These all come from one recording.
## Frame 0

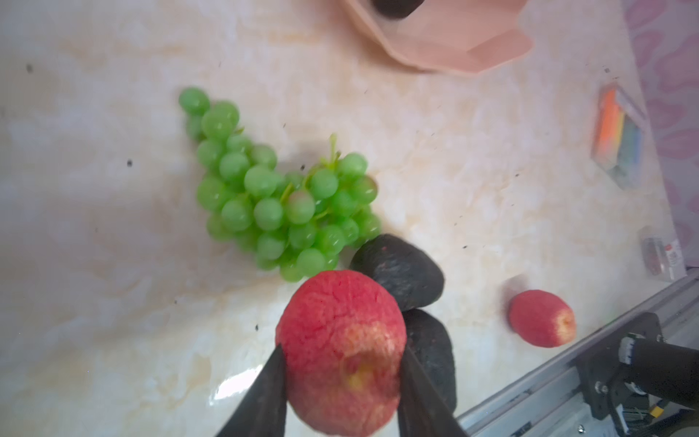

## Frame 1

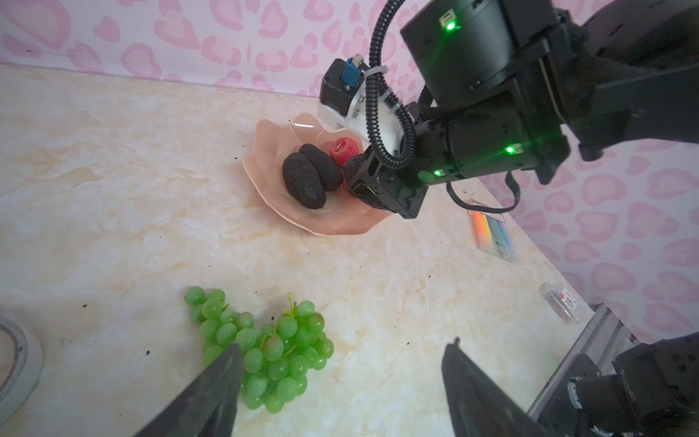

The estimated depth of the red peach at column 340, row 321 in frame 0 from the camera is 8.4 centimetres.
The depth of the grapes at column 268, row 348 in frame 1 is 21.9 centimetres.
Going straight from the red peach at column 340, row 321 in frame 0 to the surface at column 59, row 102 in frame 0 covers 22.0 centimetres.
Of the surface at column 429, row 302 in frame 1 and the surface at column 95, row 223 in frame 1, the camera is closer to the surface at column 95, row 223 in frame 1.
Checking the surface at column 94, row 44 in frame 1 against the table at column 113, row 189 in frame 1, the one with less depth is the table at column 113, row 189 in frame 1.
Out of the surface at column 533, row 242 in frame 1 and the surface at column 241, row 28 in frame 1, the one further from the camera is the surface at column 533, row 242 in frame 1.
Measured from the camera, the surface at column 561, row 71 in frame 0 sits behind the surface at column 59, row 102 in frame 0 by 20.9 centimetres.
